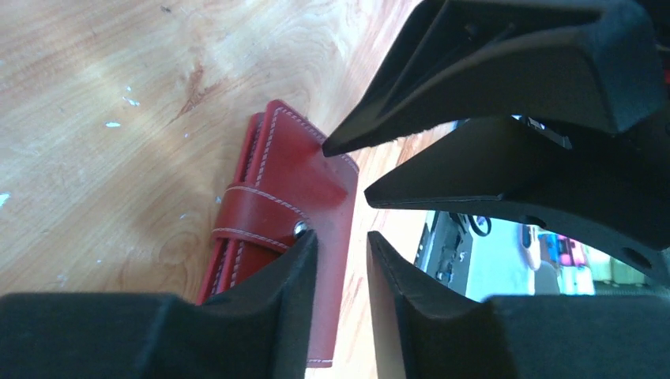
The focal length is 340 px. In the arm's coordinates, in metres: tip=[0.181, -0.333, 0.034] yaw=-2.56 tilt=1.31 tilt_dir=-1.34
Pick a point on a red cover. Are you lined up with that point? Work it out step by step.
Red cover: at (291, 187)
Spot straight below the gripper: (323, 236)
Error right in the picture: about -0.022 m
Error up in the picture: about 0.017 m
Picture right, in the arm's axes = (cos(yaw), sin(yaw)) = (cos(-2.56), sin(-2.56)) = (-0.836, -0.549)
Picture up, in the arm's axes = (-sin(yaw), cos(yaw)) = (0.549, -0.836)
Move = error right * picture right + error up * picture up = -0.022 * (-0.836, -0.549) + 0.017 * (0.549, -0.836) = (0.028, -0.002) m
Goal = tip + move = (0.181, -0.333) + (0.028, -0.002) = (0.209, -0.335) m
Distance to move = sqrt(0.028^2 + (-0.002)^2) = 0.028 m
Lined up (within 0.02 m)? 0.028 >= 0.02, so no
